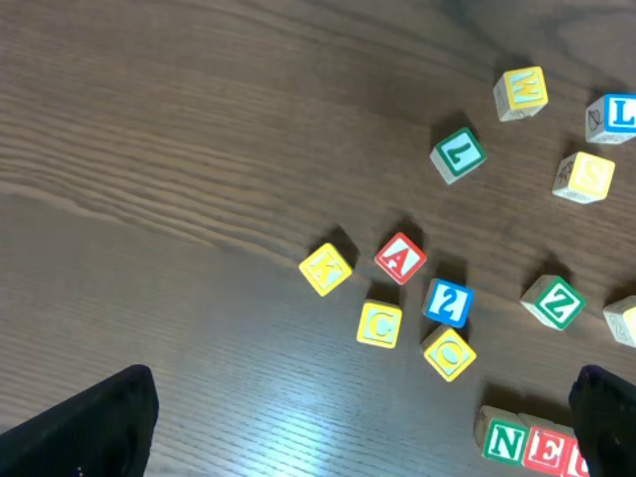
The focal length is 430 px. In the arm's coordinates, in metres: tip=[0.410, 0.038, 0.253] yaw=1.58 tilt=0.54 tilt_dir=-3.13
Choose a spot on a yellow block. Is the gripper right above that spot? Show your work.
Yellow block: at (380, 316)
Spot straight below the gripper: (359, 307)
Offset right in the image ~ 0.016 m
Offset up in the image ~ -0.004 m
Image right, in the arm's axes = (cos(yaw), sin(yaw)) = (cos(1.58), sin(1.58)) = (-0.009, 1.000)
Image up, in the arm's axes = (-sin(yaw), cos(yaw)) = (-1.000, -0.009)
Move = offset right * image right + offset up * image up = 0.016 * (-0.009, 1.000) + (-0.004) * (-1.000, -0.009) = (0.004, 0.016) m
Target = tip + move = (0.410, 0.038) + (0.004, 0.016) = (0.414, 0.054) m
Distance to move = sqrt(0.004**2 + 0.016**2) = 0.016 m
Lined up (within 0.02 m)? 0.016 < 0.02, so yes
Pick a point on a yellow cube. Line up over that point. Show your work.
Yellow cube: at (325, 269)
Spot straight below the gripper: (359, 307)
Offset right in the image ~ -0.026 m
Offset up in the image ~ 0.030 m
Image right, in the arm's axes = (cos(yaw), sin(yaw)) = (cos(1.58), sin(1.58)) = (-0.009, 1.000)
Image up, in the arm's axes = (-sin(yaw), cos(yaw)) = (-1.000, -0.009)
Move = offset right * image right + offset up * image up = -0.026 * (-0.009, 1.000) + 0.030 * (-1.000, -0.009) = (-0.030, -0.026) m
Target = tip + move = (0.410, 0.038) + (-0.030, -0.026) = (0.380, 0.012) m
Distance to move = sqrt((-0.030)**2 + (-0.026)**2) = 0.040 m
Lined up before the move (within 0.02 m)? 0.040 >= 0.02, so no
